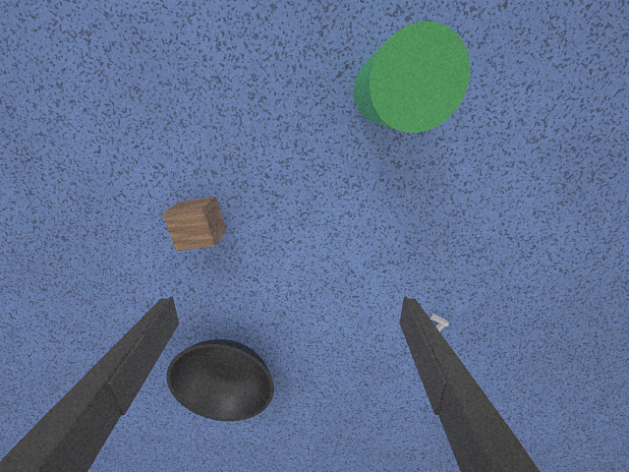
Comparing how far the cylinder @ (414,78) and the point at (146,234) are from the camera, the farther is the point at (146,234).
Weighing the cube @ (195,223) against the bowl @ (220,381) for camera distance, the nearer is the cube.
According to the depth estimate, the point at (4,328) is 0.26 meters from the camera.
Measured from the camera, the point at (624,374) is 0.26 meters away.
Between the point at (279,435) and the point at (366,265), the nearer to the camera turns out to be the point at (366,265).
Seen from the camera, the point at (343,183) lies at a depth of 0.20 meters.
